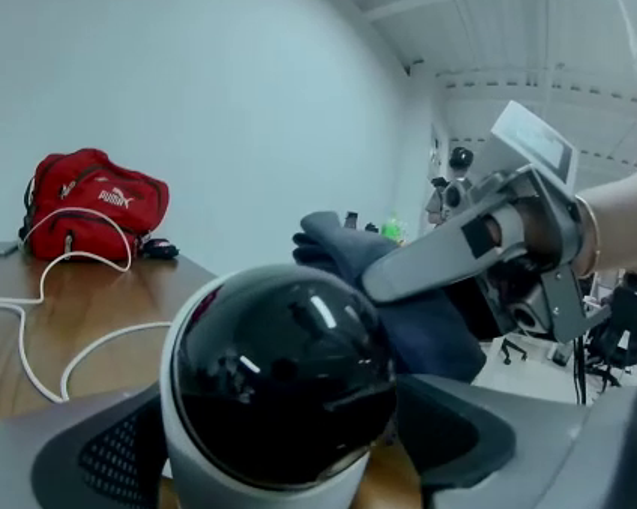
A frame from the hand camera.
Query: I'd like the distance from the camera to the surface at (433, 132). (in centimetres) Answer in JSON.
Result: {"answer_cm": 224.9}
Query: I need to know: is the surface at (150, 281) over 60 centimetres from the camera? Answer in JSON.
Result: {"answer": false}
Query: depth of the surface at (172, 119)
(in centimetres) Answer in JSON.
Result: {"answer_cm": 66.9}
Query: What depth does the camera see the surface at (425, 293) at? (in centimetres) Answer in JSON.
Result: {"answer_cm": 12.8}
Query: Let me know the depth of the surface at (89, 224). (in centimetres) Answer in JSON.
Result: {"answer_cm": 34.2}
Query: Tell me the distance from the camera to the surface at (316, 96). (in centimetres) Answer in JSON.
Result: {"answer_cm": 118.8}
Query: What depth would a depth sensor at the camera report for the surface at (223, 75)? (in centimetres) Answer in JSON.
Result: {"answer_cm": 77.6}
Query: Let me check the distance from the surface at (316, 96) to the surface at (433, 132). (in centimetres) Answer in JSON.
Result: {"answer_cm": 168.3}
